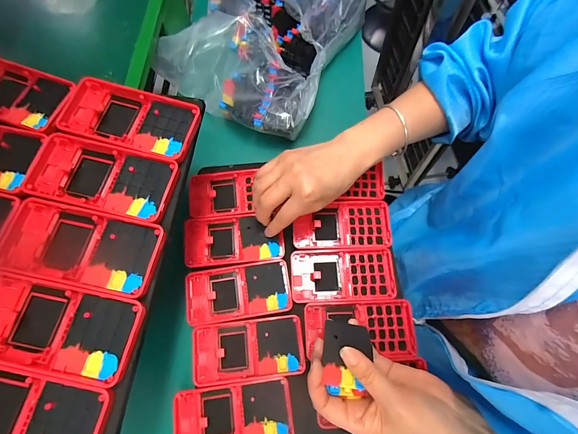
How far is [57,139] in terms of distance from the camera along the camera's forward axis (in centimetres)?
28.4

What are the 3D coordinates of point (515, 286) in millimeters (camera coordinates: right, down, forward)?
(180, 56, 245)

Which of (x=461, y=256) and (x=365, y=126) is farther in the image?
(x=365, y=126)

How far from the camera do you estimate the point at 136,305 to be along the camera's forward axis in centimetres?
23.9

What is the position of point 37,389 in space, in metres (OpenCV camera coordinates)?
(-0.184, 0.126, 0.225)

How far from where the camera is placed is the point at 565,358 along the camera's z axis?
209mm

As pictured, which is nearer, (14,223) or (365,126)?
(14,223)

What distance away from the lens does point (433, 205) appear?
15.83 inches

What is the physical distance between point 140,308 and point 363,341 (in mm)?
198

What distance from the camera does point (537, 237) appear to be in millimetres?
229

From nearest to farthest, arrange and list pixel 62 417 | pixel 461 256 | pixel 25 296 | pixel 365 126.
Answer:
pixel 62 417 → pixel 25 296 → pixel 461 256 → pixel 365 126

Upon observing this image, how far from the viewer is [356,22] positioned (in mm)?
504

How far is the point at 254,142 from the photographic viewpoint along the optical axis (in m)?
0.469

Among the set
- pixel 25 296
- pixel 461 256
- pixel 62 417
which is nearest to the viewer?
pixel 62 417

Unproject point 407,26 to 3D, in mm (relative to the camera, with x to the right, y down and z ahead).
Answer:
(354, -566, 917)

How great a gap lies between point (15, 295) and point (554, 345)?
1.339 feet

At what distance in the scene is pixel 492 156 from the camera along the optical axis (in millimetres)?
287

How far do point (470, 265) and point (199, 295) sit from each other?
0.296 meters

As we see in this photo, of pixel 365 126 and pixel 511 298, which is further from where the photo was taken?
pixel 365 126

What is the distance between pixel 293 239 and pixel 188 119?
0.183 metres

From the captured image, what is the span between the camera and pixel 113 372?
0.226 m

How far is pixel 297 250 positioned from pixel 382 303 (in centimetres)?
11.9

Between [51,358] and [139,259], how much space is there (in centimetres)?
9.1
